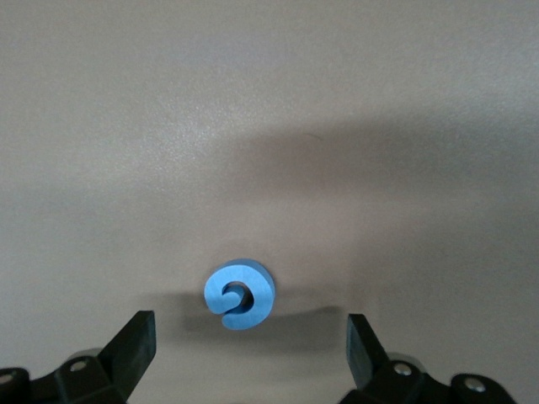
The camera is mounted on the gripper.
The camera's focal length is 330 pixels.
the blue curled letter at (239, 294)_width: 3.3 cm.
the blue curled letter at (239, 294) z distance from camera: 15.3 cm.
